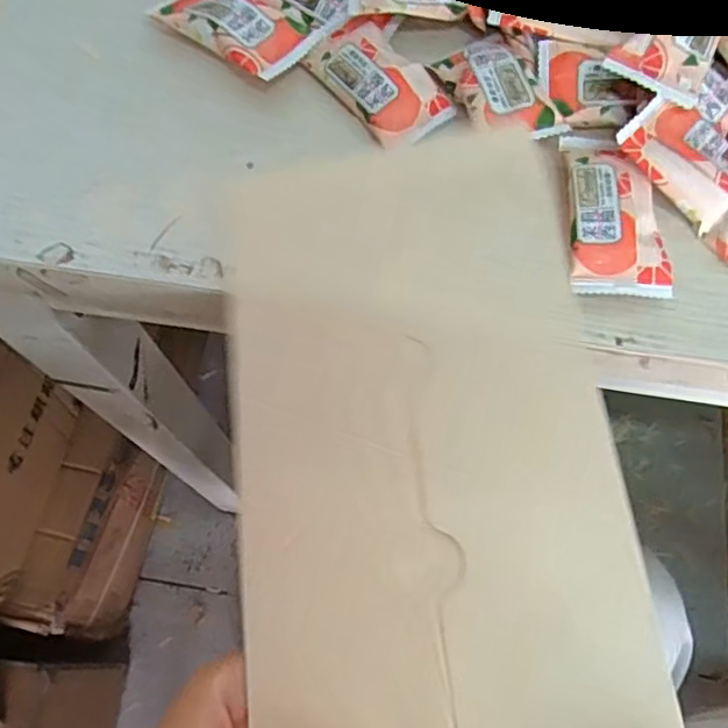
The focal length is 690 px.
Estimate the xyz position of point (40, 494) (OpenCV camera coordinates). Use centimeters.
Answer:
(-32.1, 13.0, 68.1)

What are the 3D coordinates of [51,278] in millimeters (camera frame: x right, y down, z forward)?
(-131, -36, 288)

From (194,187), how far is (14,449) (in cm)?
43.6

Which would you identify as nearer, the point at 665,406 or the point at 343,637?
the point at 343,637

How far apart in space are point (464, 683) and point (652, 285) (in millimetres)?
164

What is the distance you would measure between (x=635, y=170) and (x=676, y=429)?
0.822 metres

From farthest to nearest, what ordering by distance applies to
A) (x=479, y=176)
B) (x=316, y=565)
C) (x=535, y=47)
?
(x=535, y=47), (x=479, y=176), (x=316, y=565)

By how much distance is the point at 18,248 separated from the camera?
284mm

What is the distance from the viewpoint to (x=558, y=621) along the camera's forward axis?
0.208 meters

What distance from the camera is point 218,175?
29.8 centimetres

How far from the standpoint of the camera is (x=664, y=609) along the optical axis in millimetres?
428

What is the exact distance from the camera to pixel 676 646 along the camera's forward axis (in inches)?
16.54

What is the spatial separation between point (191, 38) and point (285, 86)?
2.02 inches

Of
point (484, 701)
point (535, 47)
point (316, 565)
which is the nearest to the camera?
point (484, 701)

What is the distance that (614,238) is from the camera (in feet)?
0.889

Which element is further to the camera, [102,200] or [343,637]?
[102,200]

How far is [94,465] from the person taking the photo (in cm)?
72.0

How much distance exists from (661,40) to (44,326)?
12.80 inches

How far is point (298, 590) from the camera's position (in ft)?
0.732

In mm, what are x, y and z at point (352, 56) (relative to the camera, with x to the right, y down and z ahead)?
(-5, -137, 306)

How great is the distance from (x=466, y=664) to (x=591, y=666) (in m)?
0.036

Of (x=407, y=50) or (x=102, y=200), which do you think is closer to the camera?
(x=102, y=200)

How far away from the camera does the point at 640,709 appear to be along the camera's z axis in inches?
7.72
